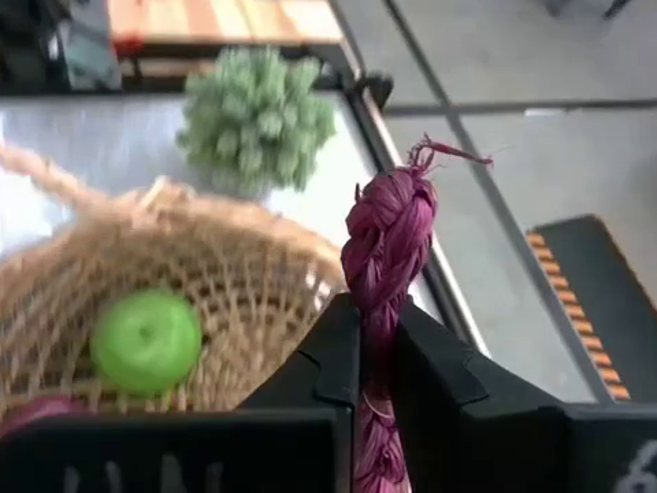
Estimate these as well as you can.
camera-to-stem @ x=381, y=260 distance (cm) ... 9.4
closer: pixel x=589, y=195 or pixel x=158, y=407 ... pixel x=158, y=407
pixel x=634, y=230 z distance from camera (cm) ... 215.8
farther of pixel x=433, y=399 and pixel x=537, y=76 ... pixel x=537, y=76
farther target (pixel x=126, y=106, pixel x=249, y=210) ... pixel x=126, y=106
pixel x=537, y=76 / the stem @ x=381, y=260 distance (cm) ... 297.2
